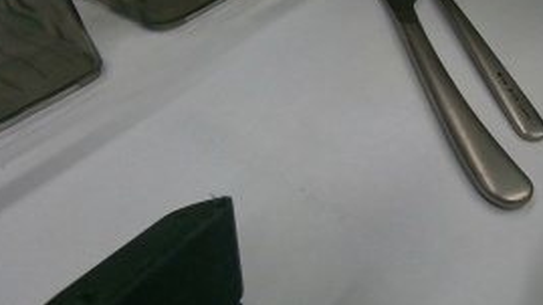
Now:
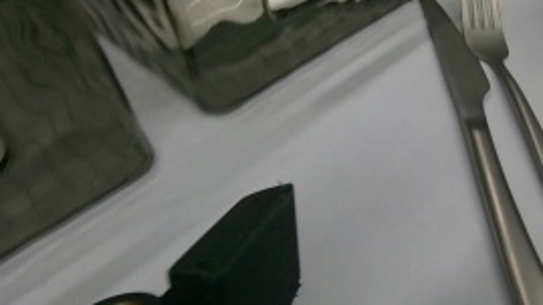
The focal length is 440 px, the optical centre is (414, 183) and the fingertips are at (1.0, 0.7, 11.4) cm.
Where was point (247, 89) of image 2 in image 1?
[188, 8]
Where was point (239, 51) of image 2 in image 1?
out of view
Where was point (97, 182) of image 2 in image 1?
[47, 84]
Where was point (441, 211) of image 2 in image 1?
[382, 88]
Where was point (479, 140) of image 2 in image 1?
[412, 31]
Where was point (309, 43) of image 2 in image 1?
out of view
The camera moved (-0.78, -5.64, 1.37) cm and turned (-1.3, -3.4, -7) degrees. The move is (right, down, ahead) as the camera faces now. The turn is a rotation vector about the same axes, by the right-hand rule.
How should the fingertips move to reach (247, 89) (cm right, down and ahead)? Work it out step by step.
Match in image 1: (188, 8)
Lens distortion: small
Without the rotation = (188, 8) rotated by (1.3, 3.4, 7) degrees = (241, -23)
Disparity in y = -23 - 89 = -112 px
Pixels from centre = -23 - 183 = -206 px
Depth = (focal length * move down - pixels from centre * move ahead) / disparity = (440 * (-5.64) - (-206) * 1.37) / (-112) = (-2481.6 - (-282.22)) / (-112) = -2199.38 / (-112) = 19.6 cm
Right of the camera = (x - centre x) * depth / focal length = (247 - 414) * 19.6 / 440 = -7.4 cm
Down from the camera = (y - centre y) * depth / focal length = (89 - 183) * 19.6 / 440 = -4.2 cm
From the fingertips = (right, down, depth) - fingertips = (-7.4, -4.2, 19.6) - (1.0, 0.7, 11.4) = (-8.4, -4.9, 8.2) cm
Between the fingers? no
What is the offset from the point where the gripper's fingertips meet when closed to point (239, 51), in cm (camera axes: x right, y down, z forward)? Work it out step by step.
Match in image 1: out of view, so can't triangulate
Estimated depth: about 17.3 cm
Right of the camera = (x - centre x) * depth / focal length = (239 - 414) * 17.3 / 440 = -6.9 cm
Down from the camera = (y - centre y) * depth / focal length = (51 - 183) * 17.3 / 440 = -5.2 cm
From the fingertips = (right, down, depth) - fingertips = (-6.9, -5.2, 17.3) - (1.0, 0.7, 11.4) = (-7.9, -5.9, 5.9) cm
Between the fingers? no
